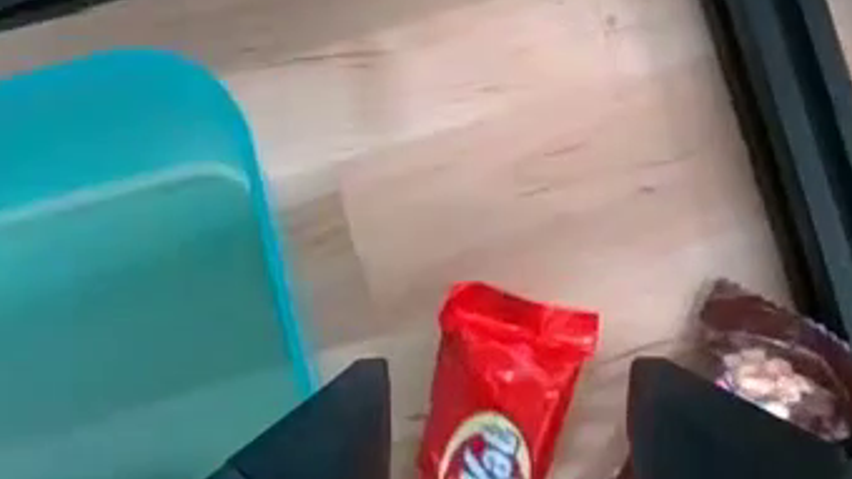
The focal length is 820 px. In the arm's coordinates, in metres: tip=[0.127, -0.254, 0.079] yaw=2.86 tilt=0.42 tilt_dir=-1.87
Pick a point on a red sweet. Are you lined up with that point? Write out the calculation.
Red sweet: pixel (519, 342)
Spot straight below the gripper: (490, 351)
Error right in the picture ≈ 0.006 m
Error up in the picture ≈ 0.003 m
Picture right, in the arm's axes = (cos(yaw), sin(yaw)) = (cos(2.86), sin(2.86)) = (-0.961, 0.278)
Picture up, in the arm's axes = (-sin(yaw), cos(yaw)) = (-0.278, -0.961)
Move = error right × picture right + error up × picture up = 0.006 × (-0.961, 0.278) + 0.003 × (-0.278, -0.961) = (-0.007, -0.001) m
Goal = tip + move = (0.127, -0.254) + (-0.007, -0.001) = (0.120, -0.255) m
Length of the move = √((-0.007)² + (-0.001)²) = 0.007 m
Lined up (within 0.02 m)? 0.007 < 0.02, so yes
